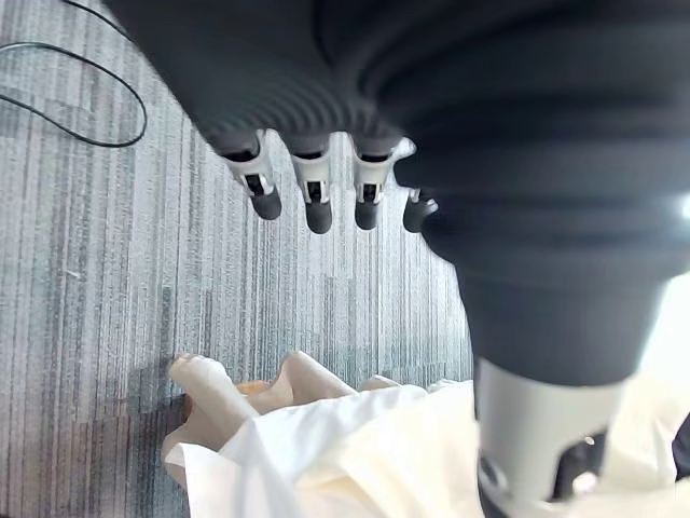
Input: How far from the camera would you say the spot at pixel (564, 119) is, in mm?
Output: About 41 mm.
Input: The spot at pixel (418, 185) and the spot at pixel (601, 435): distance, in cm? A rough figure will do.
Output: It's about 6 cm.
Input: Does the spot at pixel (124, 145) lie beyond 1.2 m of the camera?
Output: No
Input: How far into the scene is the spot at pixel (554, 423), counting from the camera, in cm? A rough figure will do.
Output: Depth: 6 cm.
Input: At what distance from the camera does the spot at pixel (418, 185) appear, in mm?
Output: The depth is 60 mm.
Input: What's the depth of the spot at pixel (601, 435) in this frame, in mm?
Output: The camera is 61 mm from the spot at pixel (601, 435).
